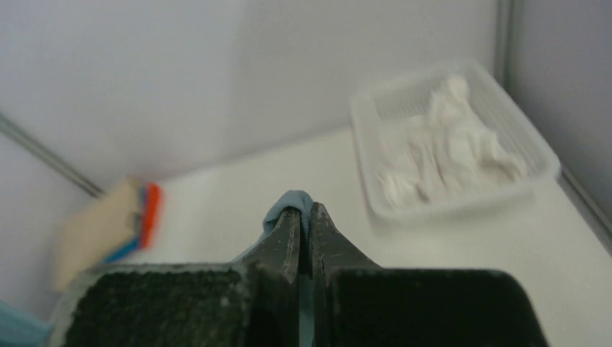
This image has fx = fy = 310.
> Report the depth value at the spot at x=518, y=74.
The spot at x=518, y=74 sits about 644 millimeters away.
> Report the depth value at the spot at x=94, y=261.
The spot at x=94, y=261 sits about 755 millimeters away.
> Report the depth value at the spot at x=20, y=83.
The spot at x=20, y=83 sits about 727 millimeters away.
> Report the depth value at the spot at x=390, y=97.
The spot at x=390, y=97 sits about 691 millimeters away.
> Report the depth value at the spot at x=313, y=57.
The spot at x=313, y=57 sits about 682 millimeters away.
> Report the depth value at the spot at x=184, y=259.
The spot at x=184, y=259 sits about 709 millimeters away.
